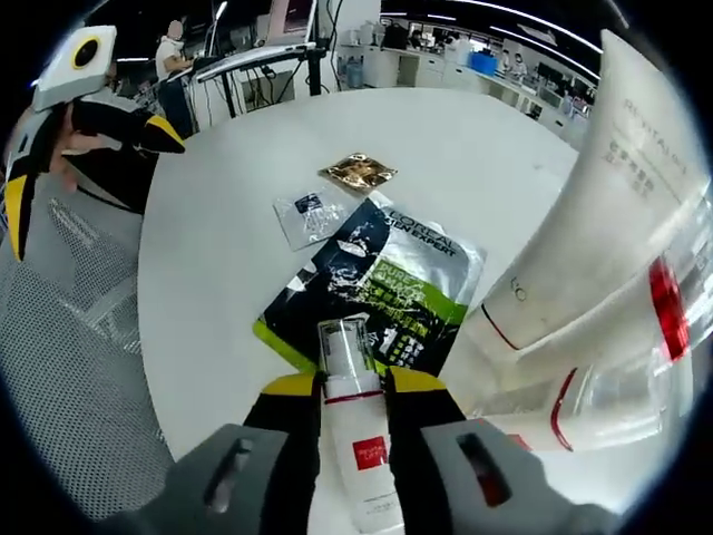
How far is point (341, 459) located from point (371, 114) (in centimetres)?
45.2

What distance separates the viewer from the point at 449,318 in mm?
147

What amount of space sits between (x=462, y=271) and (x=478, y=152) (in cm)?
24.6

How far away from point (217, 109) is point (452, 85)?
2223 mm

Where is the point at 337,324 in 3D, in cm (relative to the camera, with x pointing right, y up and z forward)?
(-0.9, -3.1, 12.1)

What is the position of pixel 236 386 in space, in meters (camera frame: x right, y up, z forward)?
(-0.074, -0.075, 0.119)

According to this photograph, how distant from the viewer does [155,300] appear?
147mm

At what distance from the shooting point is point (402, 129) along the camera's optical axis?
12.47 inches

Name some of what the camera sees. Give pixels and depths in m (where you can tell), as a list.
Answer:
- small white bottle [357, 440]: 0.086 m
- tall white tube [591, 223]
- mesh chair [78, 368]

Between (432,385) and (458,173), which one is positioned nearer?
(432,385)

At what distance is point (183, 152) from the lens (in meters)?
0.140

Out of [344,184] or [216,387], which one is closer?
[216,387]

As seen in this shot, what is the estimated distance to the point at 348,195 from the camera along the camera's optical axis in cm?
21.7

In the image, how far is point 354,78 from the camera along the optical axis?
2.676 m

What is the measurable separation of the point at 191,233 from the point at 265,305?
0.122 m

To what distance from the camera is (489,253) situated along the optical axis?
0.183m

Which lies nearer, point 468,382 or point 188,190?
point 468,382

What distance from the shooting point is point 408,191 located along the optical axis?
8.84 inches
